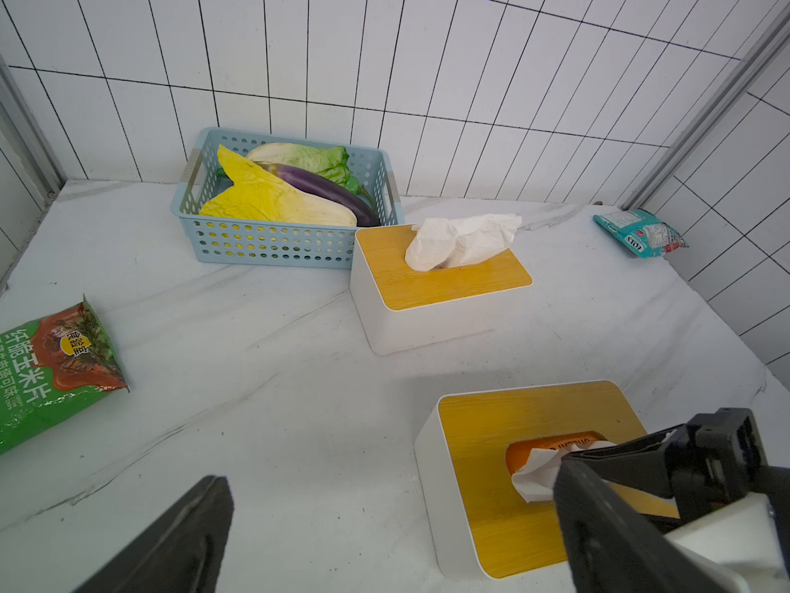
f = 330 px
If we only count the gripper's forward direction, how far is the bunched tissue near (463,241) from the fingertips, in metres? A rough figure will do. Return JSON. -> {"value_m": 0.30}
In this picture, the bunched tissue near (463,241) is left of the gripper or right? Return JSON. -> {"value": "right"}
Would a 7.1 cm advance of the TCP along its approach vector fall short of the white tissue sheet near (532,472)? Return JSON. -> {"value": true}
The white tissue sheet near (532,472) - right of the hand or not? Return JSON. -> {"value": true}
